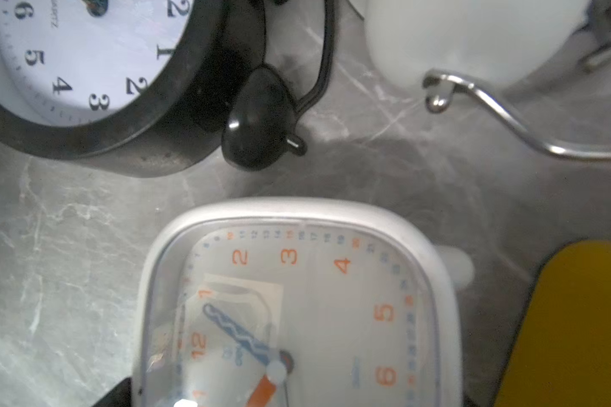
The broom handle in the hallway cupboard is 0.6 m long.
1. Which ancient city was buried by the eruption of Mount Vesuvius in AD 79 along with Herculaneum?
Pompeii was buried by that eruption along with Herculaneum.
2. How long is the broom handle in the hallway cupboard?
The broom handle is 0.6 m long.
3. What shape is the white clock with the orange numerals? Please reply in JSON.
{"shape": "rounded square"}
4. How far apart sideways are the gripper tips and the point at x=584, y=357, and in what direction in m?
0.09 meters to the right or so.
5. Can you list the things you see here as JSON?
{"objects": ["white clock with orange numerals", "black clock with a white face", "white object with a bent metal piece", "yellow object with a rounded corner", "grey marbled surface"]}
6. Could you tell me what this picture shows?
A white clock with orange numerals and a black clock with a white face lie on a grey marbled surface, with a white object with a bent metal piece and a yellow object partly in view.
